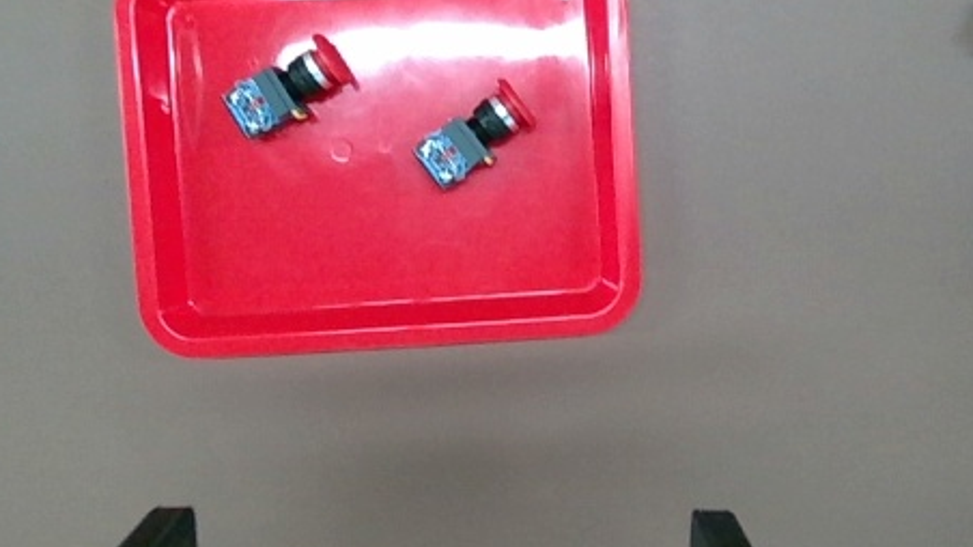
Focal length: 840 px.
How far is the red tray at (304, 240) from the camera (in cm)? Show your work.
True span: about 33.0 cm
Opposite edges: (127, 160), (631, 128)
Span in pixels = sqrt((631 - 127)^2 + (160 - 128)^2) = 505 px
Depth = focal length * true span / span in pixels = 840 * 33.0 / 505 = 54.9 cm
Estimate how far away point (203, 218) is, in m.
0.572
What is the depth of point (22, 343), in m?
0.575
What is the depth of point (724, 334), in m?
0.580
